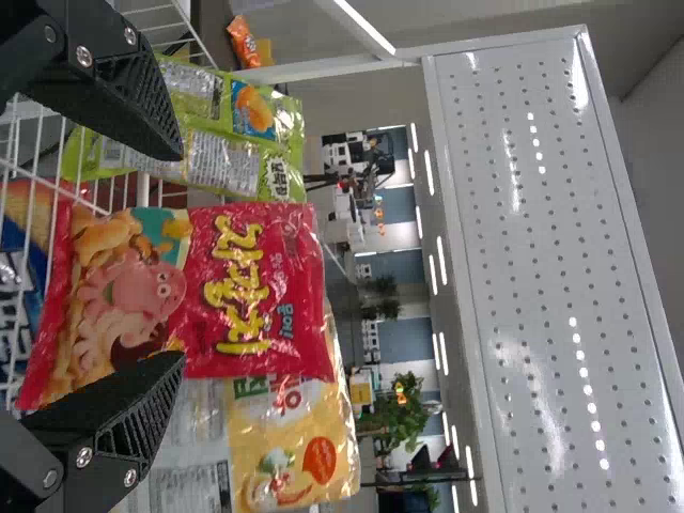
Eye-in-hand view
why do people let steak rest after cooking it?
resting helps the meat hold on to its juices when you cut it.

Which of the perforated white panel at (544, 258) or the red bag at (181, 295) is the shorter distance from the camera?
The red bag.

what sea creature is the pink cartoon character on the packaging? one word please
octopus

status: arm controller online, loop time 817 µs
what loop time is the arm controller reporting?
817 µs

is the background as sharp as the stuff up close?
no, the far part of the room looks small and a bit blurry compared with the nearby bags.

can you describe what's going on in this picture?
a black two-fingered gripper is reaching toward colorful snack bags by a white wire rack, and the view is turned sideways. a white panel full of small holes takes up much of one side, and a room with plants and ceiling lights shows in the background.

